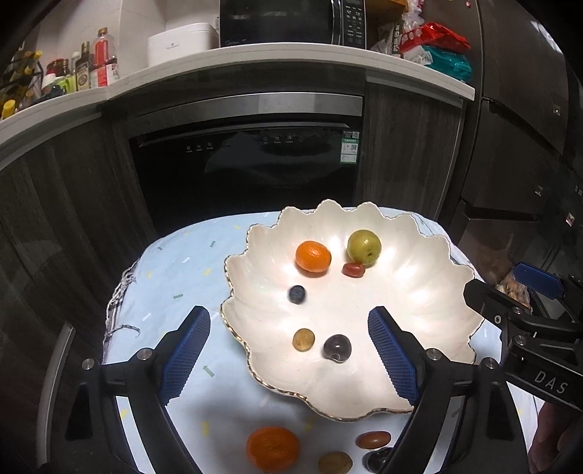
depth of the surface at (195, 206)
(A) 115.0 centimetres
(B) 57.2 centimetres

B

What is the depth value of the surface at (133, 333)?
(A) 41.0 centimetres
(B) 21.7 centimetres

B

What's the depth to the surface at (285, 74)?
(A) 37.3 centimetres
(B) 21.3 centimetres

A

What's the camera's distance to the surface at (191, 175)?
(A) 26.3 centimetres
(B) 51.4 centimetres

B

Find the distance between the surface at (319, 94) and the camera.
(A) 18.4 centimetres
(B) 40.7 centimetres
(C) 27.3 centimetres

B

